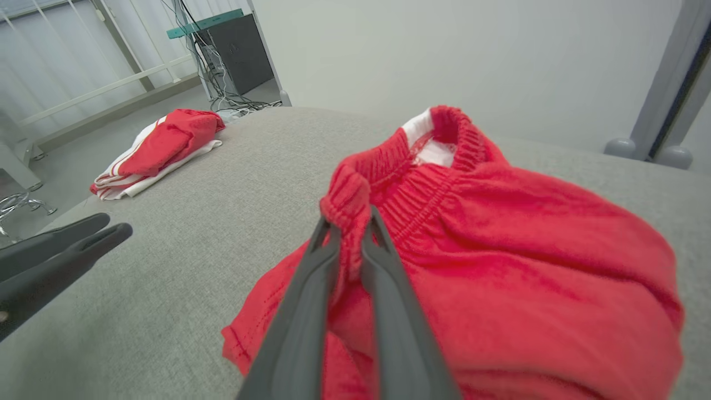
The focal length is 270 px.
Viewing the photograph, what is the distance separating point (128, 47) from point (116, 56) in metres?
0.116

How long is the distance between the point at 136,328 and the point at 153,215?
0.455 ft

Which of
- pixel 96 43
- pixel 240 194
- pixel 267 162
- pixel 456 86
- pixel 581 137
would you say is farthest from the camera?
pixel 96 43

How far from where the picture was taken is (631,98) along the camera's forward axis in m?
0.378

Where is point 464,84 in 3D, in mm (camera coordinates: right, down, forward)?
(224, -223, 539)

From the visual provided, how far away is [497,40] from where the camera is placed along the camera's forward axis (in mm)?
457

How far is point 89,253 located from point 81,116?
281.6 cm

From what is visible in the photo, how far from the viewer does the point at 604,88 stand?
39.5 cm

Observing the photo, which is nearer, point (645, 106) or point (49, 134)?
point (645, 106)

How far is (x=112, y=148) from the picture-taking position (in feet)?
5.743

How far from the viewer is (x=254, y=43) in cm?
182.3

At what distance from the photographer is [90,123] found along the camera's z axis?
2099 mm

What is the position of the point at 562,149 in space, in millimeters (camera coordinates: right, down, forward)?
(202, -45, 253)

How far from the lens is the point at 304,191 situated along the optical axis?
255 millimetres

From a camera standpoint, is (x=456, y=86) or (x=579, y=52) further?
(x=456, y=86)

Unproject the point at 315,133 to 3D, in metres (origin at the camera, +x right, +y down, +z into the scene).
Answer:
(-0.050, -0.084, 0.365)

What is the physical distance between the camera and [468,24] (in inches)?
18.70

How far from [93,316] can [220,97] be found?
1.935 metres

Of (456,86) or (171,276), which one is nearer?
(171,276)

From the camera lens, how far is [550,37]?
406 millimetres

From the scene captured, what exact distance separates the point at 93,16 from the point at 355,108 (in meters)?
2.455

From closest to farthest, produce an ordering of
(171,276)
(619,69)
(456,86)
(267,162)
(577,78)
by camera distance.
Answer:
(171,276), (267,162), (619,69), (577,78), (456,86)

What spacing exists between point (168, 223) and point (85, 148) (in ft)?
8.053
